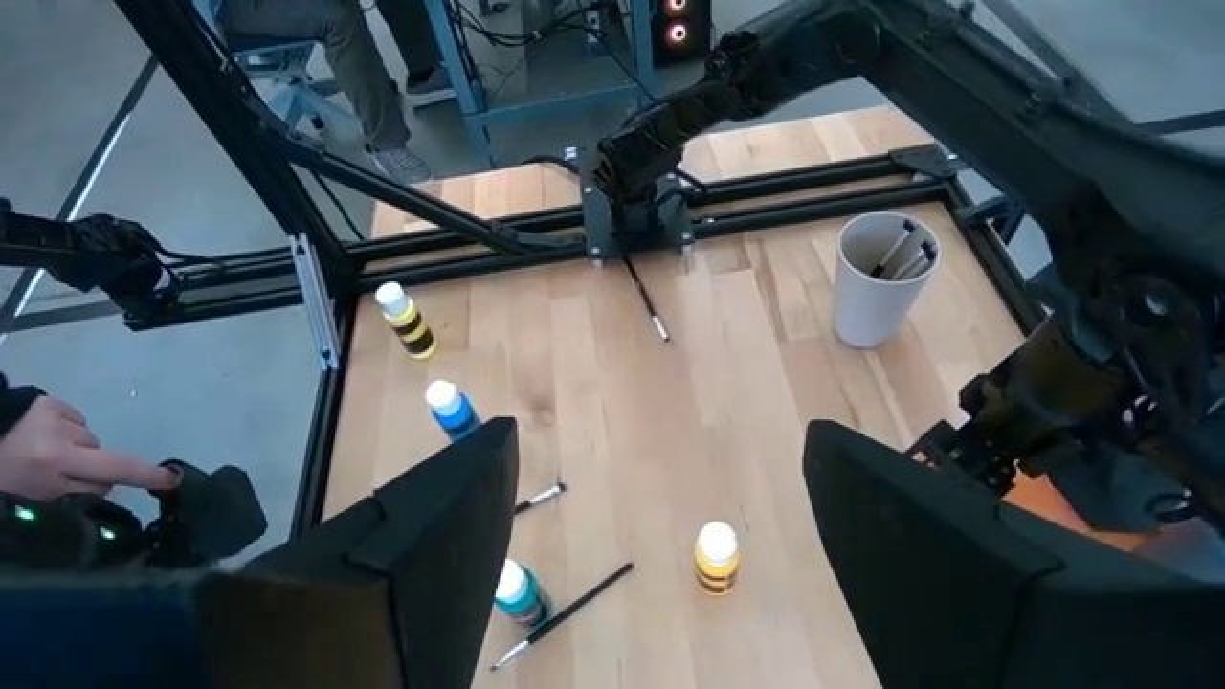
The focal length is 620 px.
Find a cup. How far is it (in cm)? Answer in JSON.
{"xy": [883, 236], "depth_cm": 57.8}
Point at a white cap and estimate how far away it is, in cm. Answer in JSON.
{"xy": [716, 536], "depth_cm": 44.3}
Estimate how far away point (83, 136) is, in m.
2.636
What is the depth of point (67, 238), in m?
0.649
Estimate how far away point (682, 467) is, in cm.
58.4
